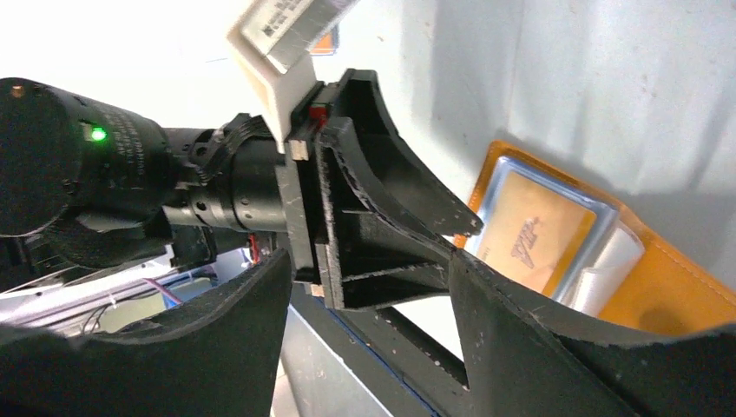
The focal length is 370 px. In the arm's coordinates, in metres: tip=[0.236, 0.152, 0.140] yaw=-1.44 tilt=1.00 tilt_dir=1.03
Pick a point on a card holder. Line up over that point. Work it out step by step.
Card holder: at (658, 295)
Spot straight below the gripper: (527, 195)
Offset right in the image ≈ 0.072 m
Offset up in the image ≈ -0.037 m
Image right, in the arm's axes = (cos(yaw), sin(yaw)) = (cos(-1.44), sin(-1.44)) = (0.130, -0.991)
Image up, in the arm's axes = (-sin(yaw), cos(yaw)) = (0.991, 0.130)
Move = offset right * image right + offset up * image up = 0.072 * (0.130, -0.991) + (-0.037) * (0.991, 0.130) = (-0.027, -0.076) m
New position = tip + move = (0.236, 0.152) + (-0.027, -0.076) = (0.209, 0.076) m
Length of the move = sqrt((-0.027)^2 + (-0.076)^2) = 0.081 m
Lined up before moving (within 0.02 m)? 0.081 >= 0.02, so no
